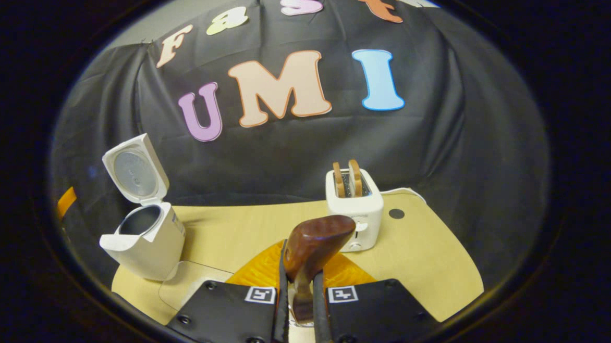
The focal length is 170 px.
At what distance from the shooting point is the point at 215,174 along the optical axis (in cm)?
77.4

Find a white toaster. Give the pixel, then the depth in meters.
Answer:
(356,211), 0.318 meters

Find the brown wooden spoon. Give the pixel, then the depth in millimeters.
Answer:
[313,240], 75 millimeters

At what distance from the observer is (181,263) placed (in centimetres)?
33.3

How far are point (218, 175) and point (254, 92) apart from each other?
0.493 meters

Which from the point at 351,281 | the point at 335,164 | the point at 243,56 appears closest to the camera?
the point at 351,281

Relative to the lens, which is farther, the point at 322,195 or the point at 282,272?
the point at 322,195

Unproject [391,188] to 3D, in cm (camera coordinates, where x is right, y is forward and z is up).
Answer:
(39.4, 69.5, -8.5)

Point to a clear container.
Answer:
[191,289]

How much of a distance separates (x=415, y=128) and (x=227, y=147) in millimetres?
853

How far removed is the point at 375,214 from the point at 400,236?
179 mm

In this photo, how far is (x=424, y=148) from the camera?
60.7 cm

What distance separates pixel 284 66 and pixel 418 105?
0.593 m

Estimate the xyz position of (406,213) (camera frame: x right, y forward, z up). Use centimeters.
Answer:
(33.9, 46.9, -15.6)

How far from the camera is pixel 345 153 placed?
69.5 cm

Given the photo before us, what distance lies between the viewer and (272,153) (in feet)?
2.361

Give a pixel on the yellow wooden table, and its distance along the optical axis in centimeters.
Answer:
(426, 263), 27.2 centimeters

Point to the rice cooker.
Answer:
(147,242)

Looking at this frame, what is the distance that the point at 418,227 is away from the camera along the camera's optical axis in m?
0.396

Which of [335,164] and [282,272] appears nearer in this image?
[282,272]

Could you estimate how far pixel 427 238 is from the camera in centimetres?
34.8

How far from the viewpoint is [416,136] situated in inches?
23.41
